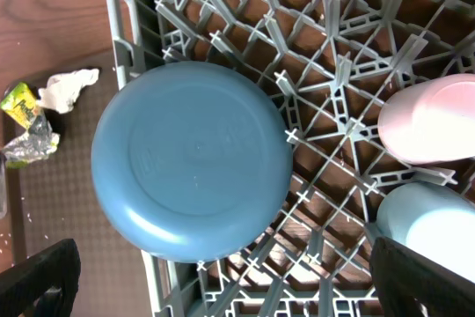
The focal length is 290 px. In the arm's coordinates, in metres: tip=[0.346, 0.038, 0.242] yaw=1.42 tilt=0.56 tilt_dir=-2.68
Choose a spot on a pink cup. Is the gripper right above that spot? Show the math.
Pink cup: pixel (445, 118)
Spot straight below the gripper: (299, 193)
Offset right in the image ≈ 0.108 m
Offset up in the image ≈ 0.064 m
Image right, in the arm's axes = (cos(yaw), sin(yaw)) = (cos(1.42), sin(1.42)) = (0.150, 0.989)
Image up, in the arm's axes = (-sin(yaw), cos(yaw)) = (-0.989, 0.150)
Move = offset right × image right + offset up × image up = 0.108 × (0.150, 0.989) + 0.064 × (-0.989, 0.150) = (-0.047, 0.116) m
Goal = tip + move = (0.346, 0.038) + (-0.047, 0.116) = (0.299, 0.154) m
Length of the move = √((-0.047)² + 0.116²) = 0.125 m
Lined up (within 0.02 m)? 0.125 ≥ 0.02, so no
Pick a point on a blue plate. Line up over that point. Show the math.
Blue plate: pixel (191, 155)
Spot straight below the gripper: (299, 193)
Offset right in the image ≈ -0.081 m
Offset up in the image ≈ 0.039 m
Image right, in the arm's axes = (cos(yaw), sin(yaw)) = (cos(1.42), sin(1.42)) = (0.150, 0.989)
Image up, in the arm's axes = (-sin(yaw), cos(yaw)) = (-0.989, 0.150)
Move = offset right × image right + offset up × image up = -0.081 × (0.150, 0.989) + 0.039 × (-0.989, 0.150) = (-0.051, -0.074) m
Goal = tip + move = (0.346, 0.038) + (-0.051, -0.074) = (0.295, -0.036) m
Length of the move = √((-0.051)² + (-0.074)²) = 0.090 m
Already lined up (within 0.02 m)? 0.090 ≥ 0.02, so no
